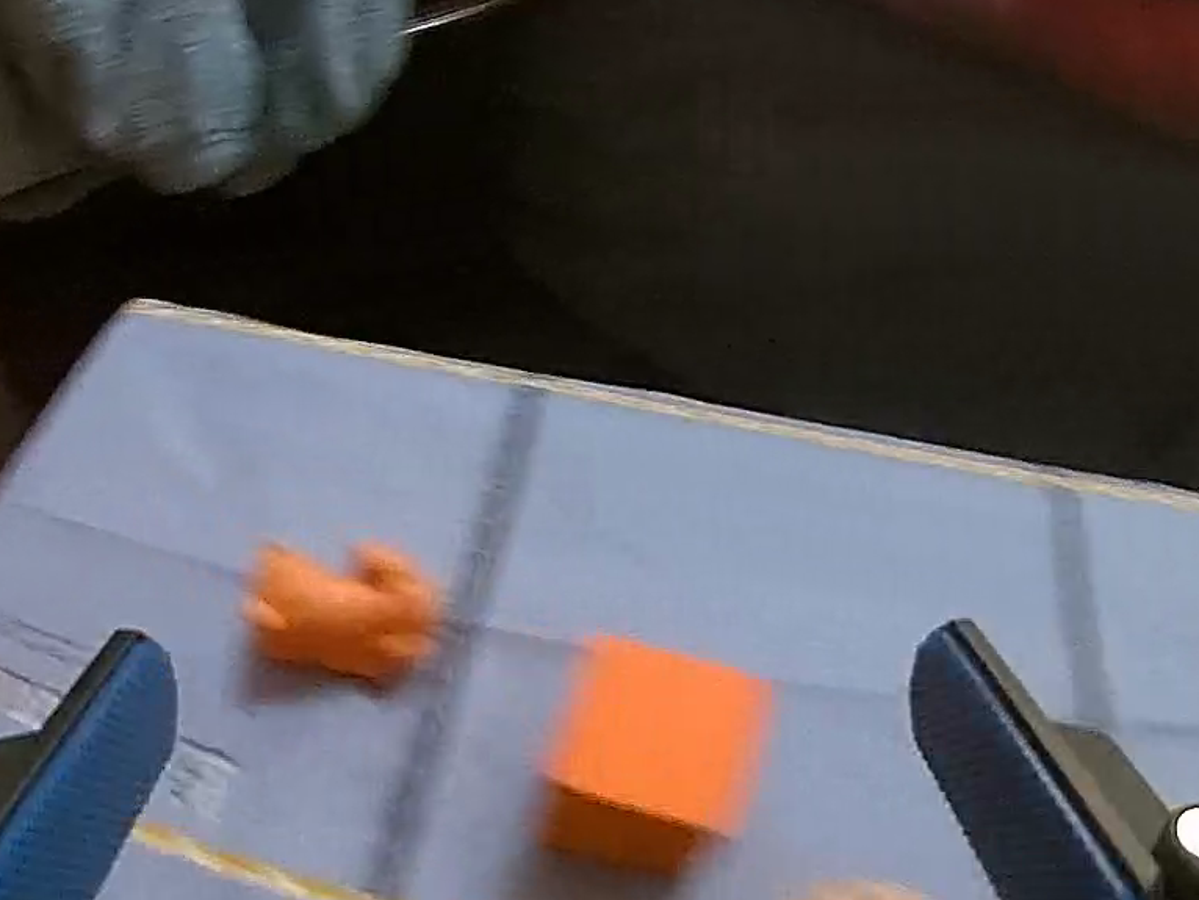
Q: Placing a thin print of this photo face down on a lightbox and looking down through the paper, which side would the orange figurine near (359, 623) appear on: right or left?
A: right
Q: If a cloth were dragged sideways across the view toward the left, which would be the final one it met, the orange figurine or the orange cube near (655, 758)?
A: the orange figurine
